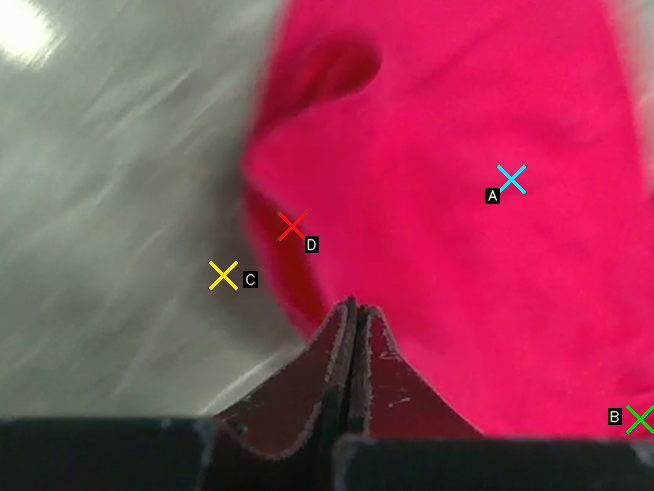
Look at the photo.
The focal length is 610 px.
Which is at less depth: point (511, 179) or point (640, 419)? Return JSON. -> {"result": "point (511, 179)"}
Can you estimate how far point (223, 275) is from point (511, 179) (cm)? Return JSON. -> {"result_cm": 17.4}
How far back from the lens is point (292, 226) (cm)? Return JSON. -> {"result_cm": 26.3}
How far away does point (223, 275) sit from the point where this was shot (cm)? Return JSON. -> {"result_cm": 26.6}
